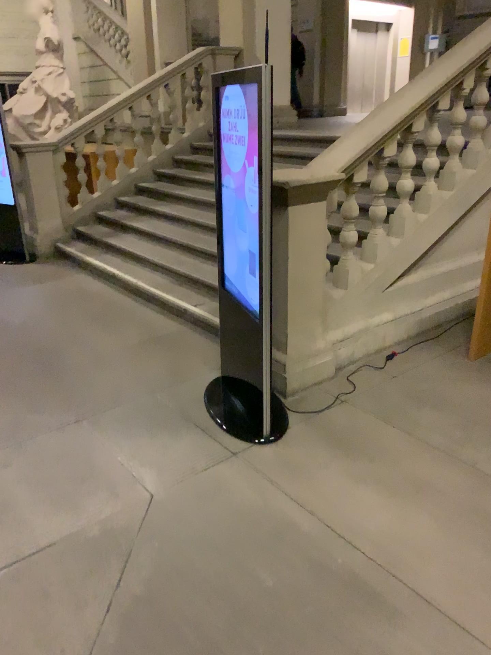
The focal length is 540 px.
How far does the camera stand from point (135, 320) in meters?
4.53

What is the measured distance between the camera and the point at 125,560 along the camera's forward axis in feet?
7.05

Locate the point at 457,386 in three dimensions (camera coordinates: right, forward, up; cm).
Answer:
(133, 340, -41)

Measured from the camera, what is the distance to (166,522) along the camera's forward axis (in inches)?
92.4

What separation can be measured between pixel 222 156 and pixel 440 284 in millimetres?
2115

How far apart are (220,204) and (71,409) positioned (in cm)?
149

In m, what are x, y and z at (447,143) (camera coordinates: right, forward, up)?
(1.48, 3.97, 1.29)

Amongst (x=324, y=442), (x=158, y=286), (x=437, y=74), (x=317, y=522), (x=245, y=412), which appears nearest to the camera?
(x=317, y=522)

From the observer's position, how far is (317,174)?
3.01m

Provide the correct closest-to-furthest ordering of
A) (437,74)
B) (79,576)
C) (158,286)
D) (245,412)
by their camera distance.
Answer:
(79,576), (245,412), (437,74), (158,286)

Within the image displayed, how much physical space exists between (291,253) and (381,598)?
1.79 m

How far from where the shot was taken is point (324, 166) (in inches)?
122

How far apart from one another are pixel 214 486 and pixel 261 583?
0.60 meters

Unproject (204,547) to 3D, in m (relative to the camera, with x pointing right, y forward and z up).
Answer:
(-0.16, 2.21, -0.92)

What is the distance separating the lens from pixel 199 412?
10.5 feet

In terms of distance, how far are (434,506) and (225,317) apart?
165 centimetres

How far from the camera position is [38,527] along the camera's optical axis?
232cm

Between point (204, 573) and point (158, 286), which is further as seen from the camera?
point (158, 286)

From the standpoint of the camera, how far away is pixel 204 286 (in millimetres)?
4852

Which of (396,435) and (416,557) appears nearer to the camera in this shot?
(416,557)

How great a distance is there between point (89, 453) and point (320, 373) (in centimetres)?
149

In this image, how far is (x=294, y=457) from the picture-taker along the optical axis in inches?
109

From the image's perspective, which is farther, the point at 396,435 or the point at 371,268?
the point at 371,268
